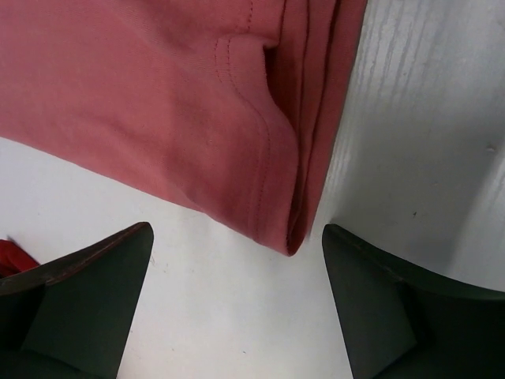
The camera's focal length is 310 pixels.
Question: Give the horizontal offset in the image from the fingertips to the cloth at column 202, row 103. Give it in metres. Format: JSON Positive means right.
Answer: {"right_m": -0.019}

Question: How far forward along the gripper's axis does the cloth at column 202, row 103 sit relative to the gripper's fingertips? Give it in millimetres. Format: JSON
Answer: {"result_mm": 53}

